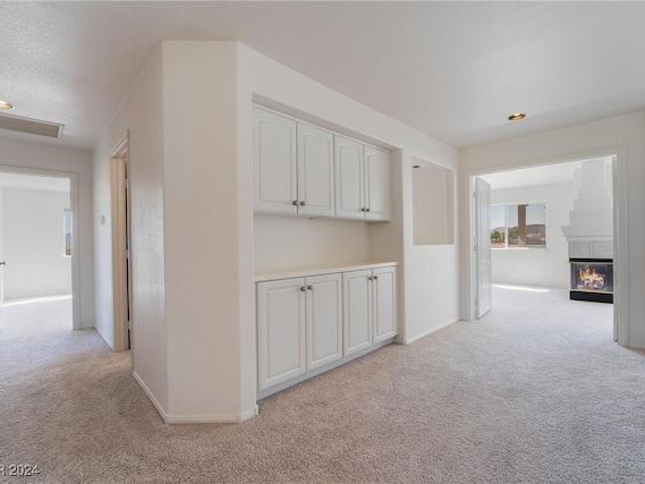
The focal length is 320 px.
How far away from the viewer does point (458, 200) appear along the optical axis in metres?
4.40

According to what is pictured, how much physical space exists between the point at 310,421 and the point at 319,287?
0.97 metres

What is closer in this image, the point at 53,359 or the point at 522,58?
the point at 522,58

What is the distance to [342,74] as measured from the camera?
243 cm

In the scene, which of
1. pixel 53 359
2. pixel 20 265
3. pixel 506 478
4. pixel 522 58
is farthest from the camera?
pixel 20 265

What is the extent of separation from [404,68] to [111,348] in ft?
13.0

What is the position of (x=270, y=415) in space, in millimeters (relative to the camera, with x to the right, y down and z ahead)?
(-334, 1129, 2086)

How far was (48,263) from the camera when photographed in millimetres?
7551

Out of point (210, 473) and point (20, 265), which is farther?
point (20, 265)

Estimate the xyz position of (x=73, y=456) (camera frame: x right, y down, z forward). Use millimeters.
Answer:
(-1324, 1142, 1763)

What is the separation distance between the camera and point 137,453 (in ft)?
5.75

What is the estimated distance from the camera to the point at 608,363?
2755 millimetres

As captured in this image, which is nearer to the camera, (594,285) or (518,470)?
(518,470)

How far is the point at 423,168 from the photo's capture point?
431 cm

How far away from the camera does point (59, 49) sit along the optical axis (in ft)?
6.95

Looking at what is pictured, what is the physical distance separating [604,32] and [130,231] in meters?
3.60

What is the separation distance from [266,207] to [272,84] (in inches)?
34.3

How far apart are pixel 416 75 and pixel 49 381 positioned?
3.89m

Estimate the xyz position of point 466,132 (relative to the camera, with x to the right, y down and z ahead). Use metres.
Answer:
(1.73, -1.31, 3.71)

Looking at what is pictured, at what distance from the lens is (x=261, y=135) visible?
2.36 metres

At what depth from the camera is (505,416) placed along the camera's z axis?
1.96 metres

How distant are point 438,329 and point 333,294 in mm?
1932

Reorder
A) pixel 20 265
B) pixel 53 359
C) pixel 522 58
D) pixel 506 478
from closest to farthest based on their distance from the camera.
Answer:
1. pixel 506 478
2. pixel 522 58
3. pixel 53 359
4. pixel 20 265
